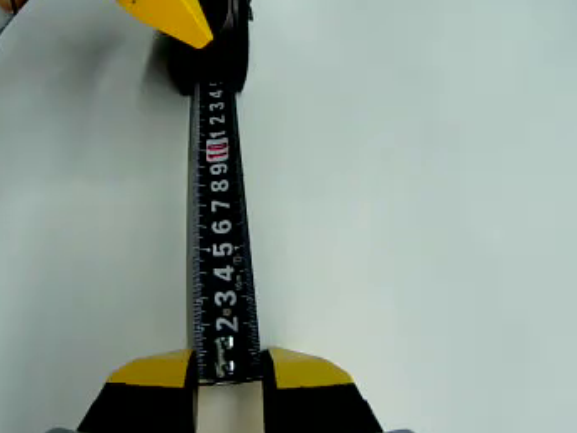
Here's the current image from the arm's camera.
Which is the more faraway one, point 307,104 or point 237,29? Point 307,104
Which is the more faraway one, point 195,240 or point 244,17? Point 244,17
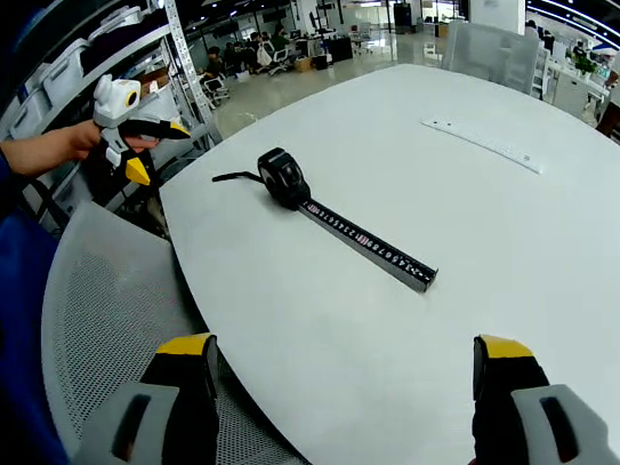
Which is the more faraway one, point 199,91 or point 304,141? Point 199,91
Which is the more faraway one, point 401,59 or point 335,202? Point 401,59
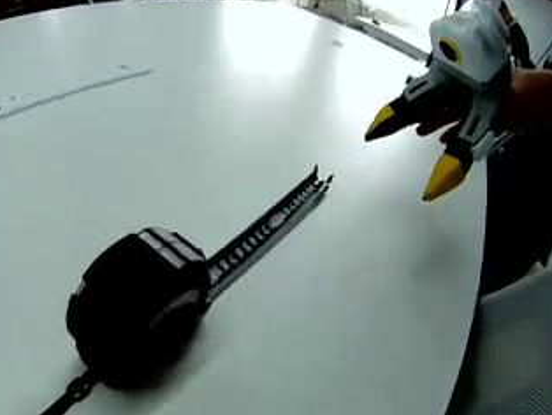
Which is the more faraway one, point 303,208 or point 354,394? Point 303,208
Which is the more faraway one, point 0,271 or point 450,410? Point 450,410
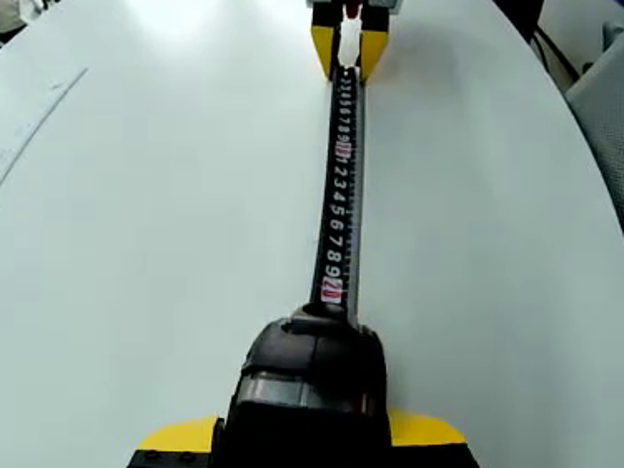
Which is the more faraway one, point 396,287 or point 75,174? Point 75,174
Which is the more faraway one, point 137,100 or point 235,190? Point 137,100
